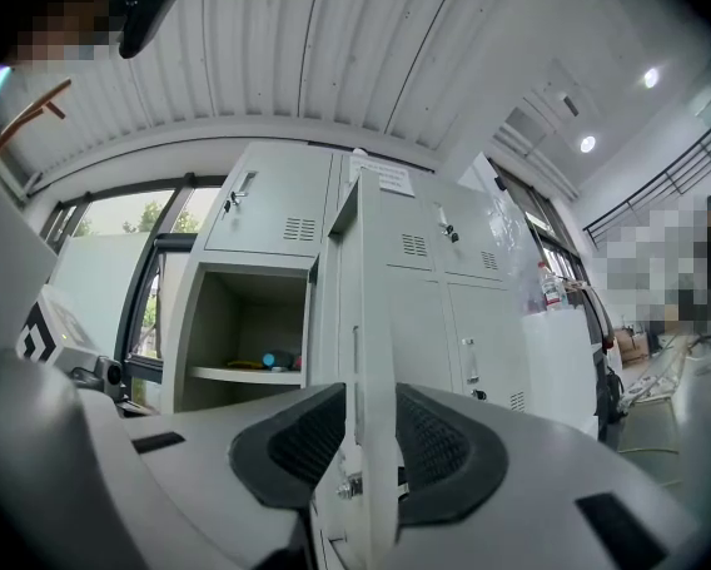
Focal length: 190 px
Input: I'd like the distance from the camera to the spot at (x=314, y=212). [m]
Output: 0.453 m
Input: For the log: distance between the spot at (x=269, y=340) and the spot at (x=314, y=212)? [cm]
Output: 50.9 cm
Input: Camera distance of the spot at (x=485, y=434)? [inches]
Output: 1.8 in
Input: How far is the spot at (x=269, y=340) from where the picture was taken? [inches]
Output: 26.9 in
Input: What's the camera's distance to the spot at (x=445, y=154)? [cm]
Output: 135.5 cm
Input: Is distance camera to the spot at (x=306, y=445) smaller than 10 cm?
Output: yes
